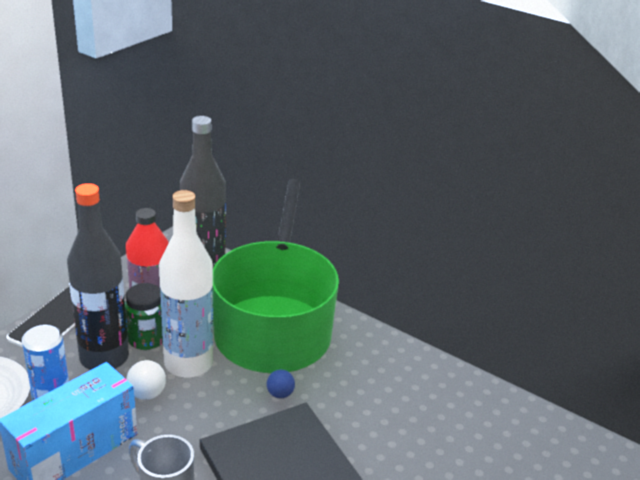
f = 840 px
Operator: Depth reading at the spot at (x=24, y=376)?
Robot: 124 centimetres
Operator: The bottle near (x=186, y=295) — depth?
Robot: 121 centimetres
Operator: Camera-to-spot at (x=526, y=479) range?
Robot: 117 centimetres
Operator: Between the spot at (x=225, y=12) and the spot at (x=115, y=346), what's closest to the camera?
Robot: the spot at (x=115, y=346)
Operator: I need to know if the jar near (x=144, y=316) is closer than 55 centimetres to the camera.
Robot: no
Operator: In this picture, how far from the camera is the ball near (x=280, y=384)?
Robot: 124 centimetres
